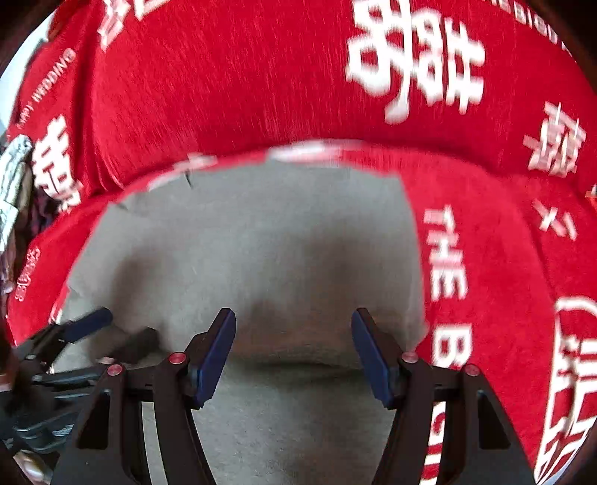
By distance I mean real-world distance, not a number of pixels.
Please determine how far apart the spot at pixel (249, 113) and the spot at pixel (387, 120) are. A rough figure will do. Spell it out.
Seventeen centimetres
In this picture, how far from the camera is the spot at pixel (341, 372)? A rough figure will do. Spell it out.
Thirteen centimetres
what is distance of the spot at pixel (263, 199) to the camera
A rough figure will do. Spell it out.
Twenty-three centimetres
For the spot at pixel (259, 159) and the spot at pixel (249, 113), whose distance to the camera is larger?
The spot at pixel (259, 159)
